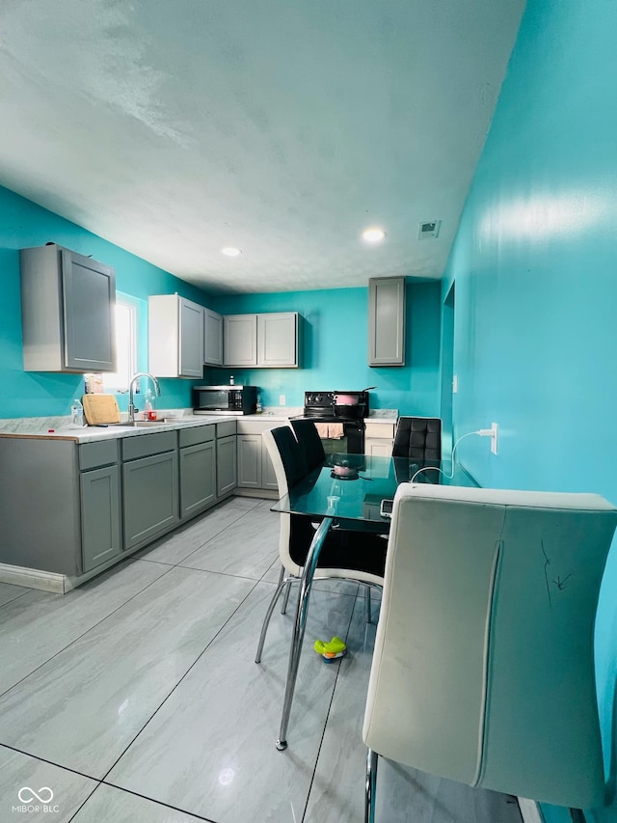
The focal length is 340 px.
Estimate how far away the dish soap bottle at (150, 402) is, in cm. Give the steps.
Opposite edges: (148, 388), (150, 420)
Physical size ~ 32.6 cm
Apparent size = sqrt((150 - 148)**2 + (420 - 388)**2) = 32 px
Distance = focal length * physical size / apparent size = 340 * 32.6 / 32 = 346.4 cm
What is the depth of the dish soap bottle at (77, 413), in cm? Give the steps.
Opposite edges: (75, 399), (78, 426)
Physical size ~ 21.6 cm
Apparent size = sqrt((78 - 75)**2 + (426 - 399)**2) = 27 px
Distance = focal length * physical size / apparent size = 340 * 21.6 / 27 = 272.0 cm
